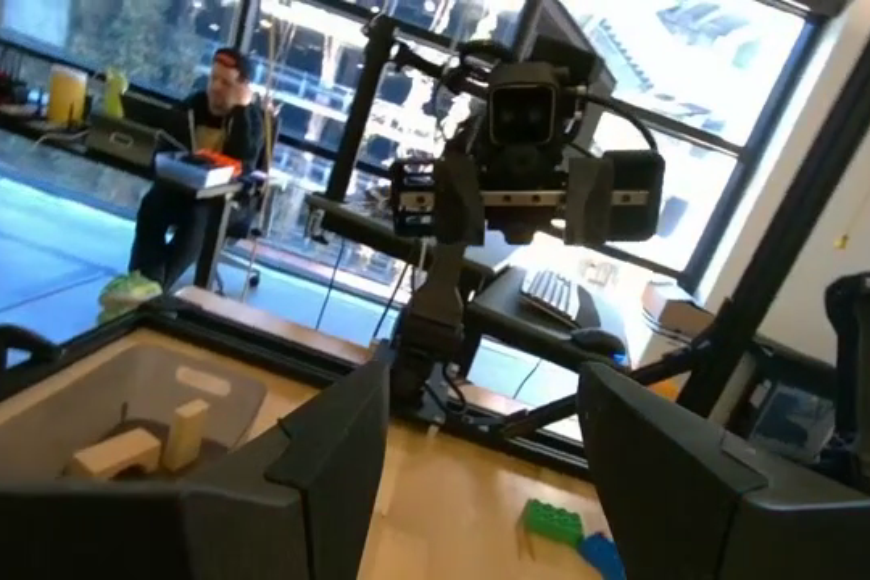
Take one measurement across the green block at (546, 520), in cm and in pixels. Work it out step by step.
Physical size ≈ 6.8 cm
Edges: (524, 513), (582, 532)
Apparent size = √((582 - 524)² + (532 - 513)²) = 61 px
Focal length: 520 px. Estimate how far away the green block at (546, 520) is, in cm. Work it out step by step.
Distance = focal length · physical size / apparent size = 520 · 6.8 / 61 = 58.0 cm
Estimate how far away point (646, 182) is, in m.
0.357
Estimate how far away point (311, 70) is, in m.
3.294
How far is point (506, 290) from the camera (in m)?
1.250
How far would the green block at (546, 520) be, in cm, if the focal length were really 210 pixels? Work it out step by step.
Distance = focal length · physical size / apparent size = 210 · 6.8 / 61 = 23.4 cm
